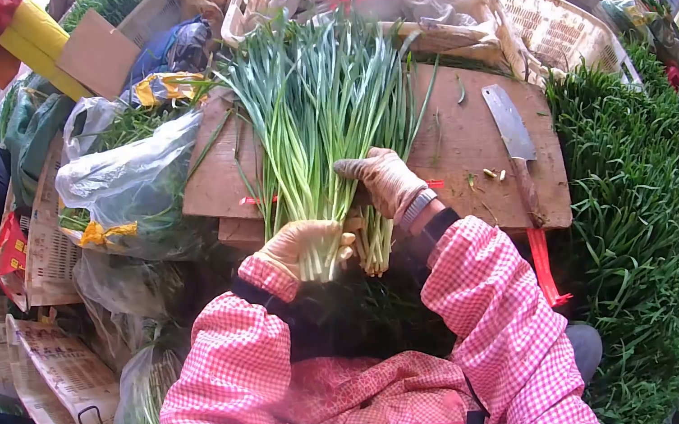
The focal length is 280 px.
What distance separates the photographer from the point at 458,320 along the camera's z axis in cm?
25.2

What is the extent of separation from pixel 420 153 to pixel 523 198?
205mm

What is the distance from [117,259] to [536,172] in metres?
1.073

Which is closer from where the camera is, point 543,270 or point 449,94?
point 543,270

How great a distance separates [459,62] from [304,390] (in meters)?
0.667

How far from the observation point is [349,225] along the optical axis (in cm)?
35.4

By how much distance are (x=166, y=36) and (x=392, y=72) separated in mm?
670

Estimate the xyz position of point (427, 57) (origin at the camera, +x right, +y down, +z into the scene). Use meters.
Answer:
(0.190, -0.322, 0.499)

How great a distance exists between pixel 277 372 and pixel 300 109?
37.3cm

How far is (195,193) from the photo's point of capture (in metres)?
0.464

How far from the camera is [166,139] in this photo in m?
0.415

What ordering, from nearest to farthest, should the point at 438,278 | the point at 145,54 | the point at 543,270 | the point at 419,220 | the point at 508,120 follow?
the point at 438,278 → the point at 419,220 → the point at 543,270 → the point at 508,120 → the point at 145,54

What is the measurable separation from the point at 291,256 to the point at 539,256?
43.7cm

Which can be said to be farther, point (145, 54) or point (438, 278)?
point (145, 54)

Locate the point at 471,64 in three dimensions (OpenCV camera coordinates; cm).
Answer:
(29.7, -31.8, 49.6)

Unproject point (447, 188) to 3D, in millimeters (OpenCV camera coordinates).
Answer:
(178, -37, 430)

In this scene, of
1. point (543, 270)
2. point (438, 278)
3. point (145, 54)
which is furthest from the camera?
point (145, 54)

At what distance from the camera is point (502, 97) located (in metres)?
0.465

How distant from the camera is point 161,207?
457mm

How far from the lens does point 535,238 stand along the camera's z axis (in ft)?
1.369

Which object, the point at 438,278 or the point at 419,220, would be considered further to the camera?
the point at 419,220

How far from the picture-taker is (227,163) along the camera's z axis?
470 millimetres

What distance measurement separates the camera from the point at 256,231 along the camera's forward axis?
45.6cm
